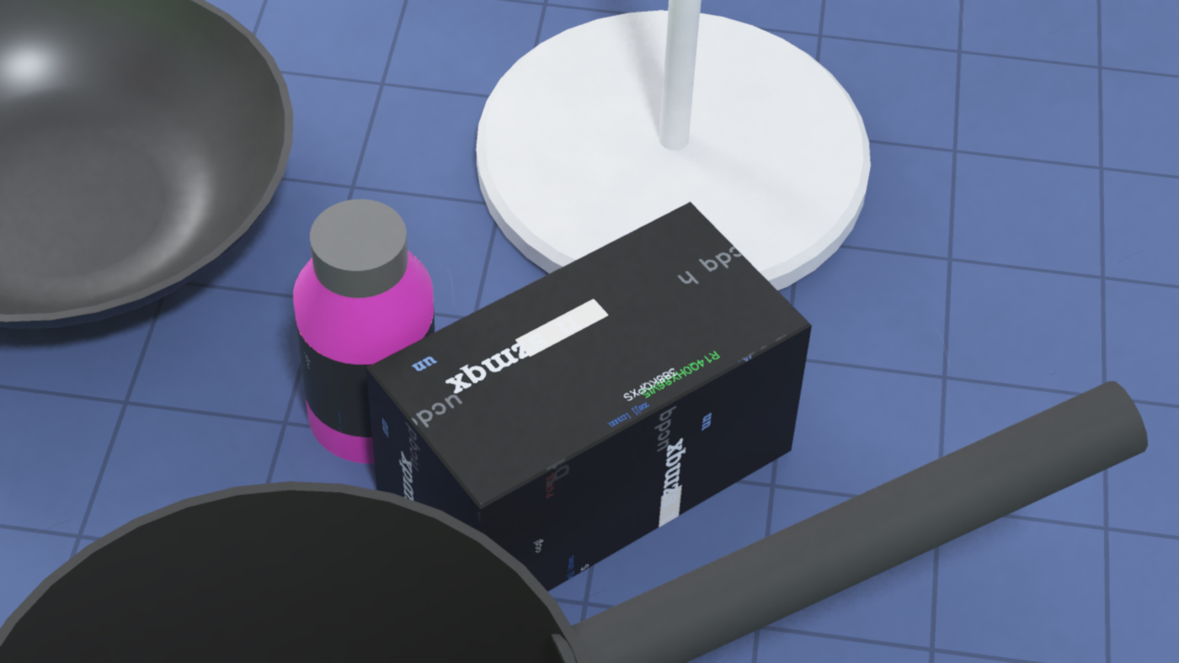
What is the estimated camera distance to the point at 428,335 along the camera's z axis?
701mm

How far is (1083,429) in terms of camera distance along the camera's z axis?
59.6cm

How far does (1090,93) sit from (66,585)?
45.9cm

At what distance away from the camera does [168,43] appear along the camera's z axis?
82.4cm

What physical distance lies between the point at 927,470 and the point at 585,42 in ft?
1.001

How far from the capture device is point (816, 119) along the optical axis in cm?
82.1

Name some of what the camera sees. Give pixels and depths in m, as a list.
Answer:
- bottle (355, 316): 0.679 m

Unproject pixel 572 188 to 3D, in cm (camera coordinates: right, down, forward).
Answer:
(-0.6, -5.2, 79.5)

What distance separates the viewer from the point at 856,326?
2.544 feet

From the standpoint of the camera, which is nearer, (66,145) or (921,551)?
(921,551)

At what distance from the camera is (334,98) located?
841mm

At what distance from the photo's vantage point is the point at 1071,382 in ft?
2.499

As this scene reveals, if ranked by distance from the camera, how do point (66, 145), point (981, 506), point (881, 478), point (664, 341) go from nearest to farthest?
point (981, 506) < point (664, 341) < point (881, 478) < point (66, 145)

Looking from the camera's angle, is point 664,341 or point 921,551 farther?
point 664,341

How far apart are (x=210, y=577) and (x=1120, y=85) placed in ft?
1.398

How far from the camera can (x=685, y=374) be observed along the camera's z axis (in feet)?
2.204

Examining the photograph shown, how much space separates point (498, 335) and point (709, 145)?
0.166 meters

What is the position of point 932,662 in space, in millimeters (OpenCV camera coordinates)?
(109, 105, 689)
